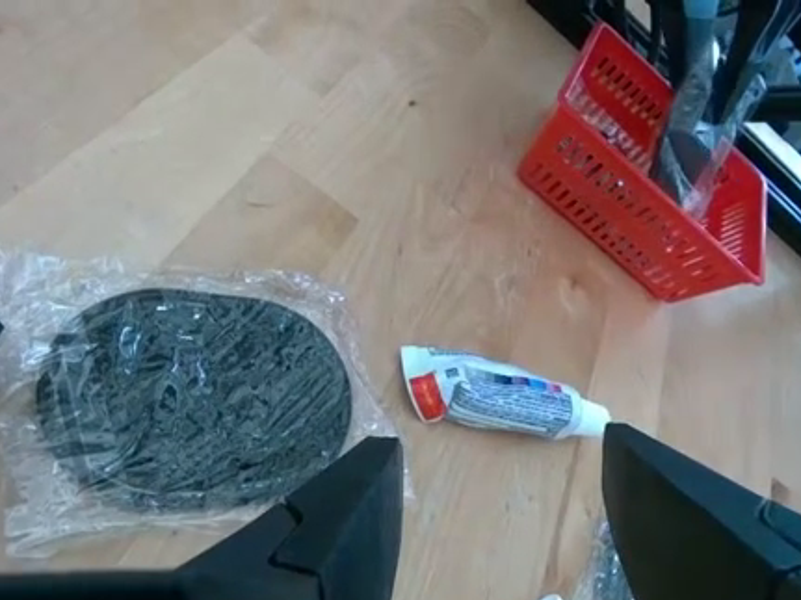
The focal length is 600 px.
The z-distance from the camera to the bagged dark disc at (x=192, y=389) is 19.2cm.
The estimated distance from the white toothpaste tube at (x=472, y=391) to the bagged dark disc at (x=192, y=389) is 10.5cm.
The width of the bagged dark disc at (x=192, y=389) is 9.7cm.
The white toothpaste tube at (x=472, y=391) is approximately 2.7cm in width.
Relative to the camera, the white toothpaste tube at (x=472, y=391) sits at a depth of 24.3cm.
